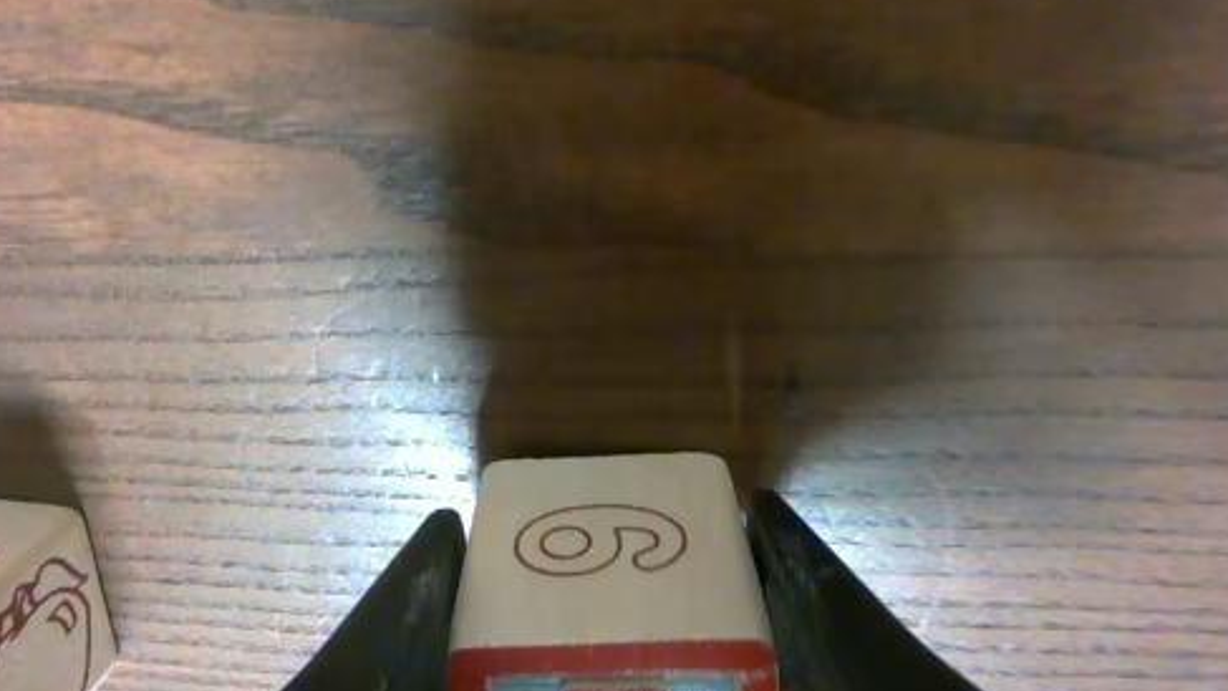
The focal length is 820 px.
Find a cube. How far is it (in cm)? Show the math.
Location: (611, 636)
Edges: (460, 591), (757, 591)
Span in the image = 757 − 460 = 297 px
Actual span ≈ 2.9 cm
Distance = focal length × actual span ÷ span in the image = 820 × 2.9 ÷ 297 = 8.0 cm
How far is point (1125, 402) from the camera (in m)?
0.092
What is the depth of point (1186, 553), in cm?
9.8
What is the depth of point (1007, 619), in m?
0.103
